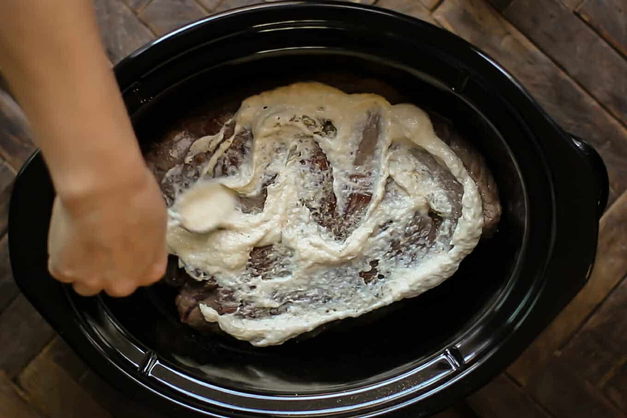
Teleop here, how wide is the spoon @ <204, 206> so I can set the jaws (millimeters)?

41 mm

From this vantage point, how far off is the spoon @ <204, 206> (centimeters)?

58.0 cm

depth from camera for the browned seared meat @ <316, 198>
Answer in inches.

23.2 in

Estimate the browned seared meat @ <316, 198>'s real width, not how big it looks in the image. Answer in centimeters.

17.3 cm

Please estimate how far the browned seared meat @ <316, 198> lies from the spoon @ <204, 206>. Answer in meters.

0.077 m

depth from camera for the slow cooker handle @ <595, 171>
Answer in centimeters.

56.7 cm

